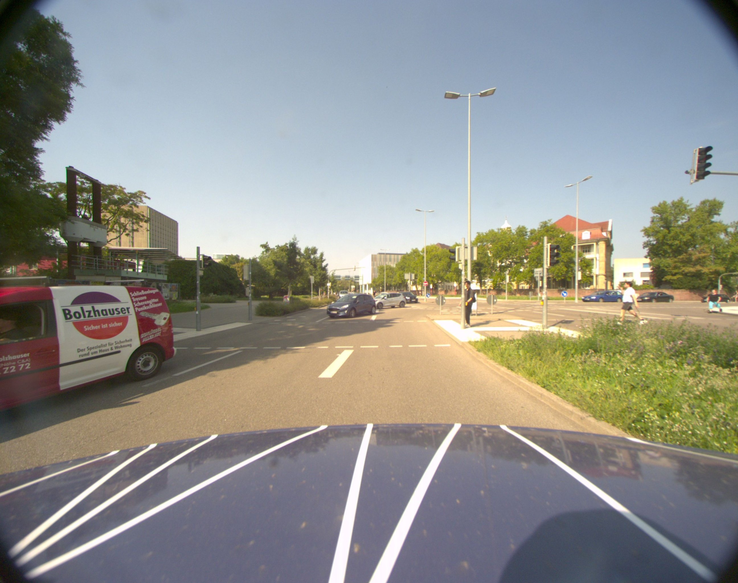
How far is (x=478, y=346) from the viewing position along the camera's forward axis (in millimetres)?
7062

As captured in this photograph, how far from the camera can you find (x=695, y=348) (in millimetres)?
4220

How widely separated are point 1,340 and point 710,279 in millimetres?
89476

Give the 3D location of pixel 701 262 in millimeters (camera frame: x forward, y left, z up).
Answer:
(51778, -66135, 6469)

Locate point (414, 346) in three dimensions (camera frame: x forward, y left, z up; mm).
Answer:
(7788, -1339, -1553)

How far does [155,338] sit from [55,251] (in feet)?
51.0

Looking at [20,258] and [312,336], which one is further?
[20,258]

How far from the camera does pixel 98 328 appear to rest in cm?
415

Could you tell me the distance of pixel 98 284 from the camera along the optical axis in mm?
15261

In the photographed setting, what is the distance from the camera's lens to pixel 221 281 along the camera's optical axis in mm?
39594

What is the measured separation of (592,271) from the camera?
5880 centimetres

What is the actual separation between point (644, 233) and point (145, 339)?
290ft

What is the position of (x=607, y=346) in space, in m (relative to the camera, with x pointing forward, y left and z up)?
(5.47, -5.00, -1.09)

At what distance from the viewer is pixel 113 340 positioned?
14.2 ft

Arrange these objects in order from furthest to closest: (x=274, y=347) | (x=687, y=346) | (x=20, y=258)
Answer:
(x=20, y=258) > (x=274, y=347) > (x=687, y=346)

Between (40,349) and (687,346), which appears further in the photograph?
(687,346)

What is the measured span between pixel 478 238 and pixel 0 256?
7615 cm

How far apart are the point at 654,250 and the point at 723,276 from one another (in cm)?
1171

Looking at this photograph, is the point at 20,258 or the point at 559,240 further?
the point at 559,240

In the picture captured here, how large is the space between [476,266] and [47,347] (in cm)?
5904

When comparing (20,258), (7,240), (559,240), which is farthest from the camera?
(559,240)

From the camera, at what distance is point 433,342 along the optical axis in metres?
8.24

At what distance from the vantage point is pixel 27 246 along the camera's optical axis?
10.4 metres
